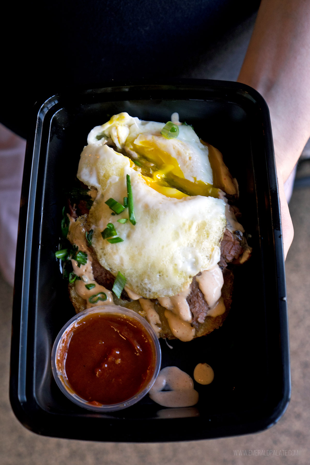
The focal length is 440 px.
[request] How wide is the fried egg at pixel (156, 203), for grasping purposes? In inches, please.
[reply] Close to 2.9 in.
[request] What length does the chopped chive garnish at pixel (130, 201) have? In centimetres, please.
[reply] I'd say 2.9 cm.
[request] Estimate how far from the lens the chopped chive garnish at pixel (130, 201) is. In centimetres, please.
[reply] Maybe 24.8 cm.
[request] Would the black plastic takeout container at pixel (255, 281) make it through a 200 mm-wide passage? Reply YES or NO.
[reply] YES
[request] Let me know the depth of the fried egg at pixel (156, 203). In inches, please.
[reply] Its depth is about 9.8 in.
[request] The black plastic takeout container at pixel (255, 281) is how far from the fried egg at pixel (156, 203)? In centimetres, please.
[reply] It's about 7.2 cm.
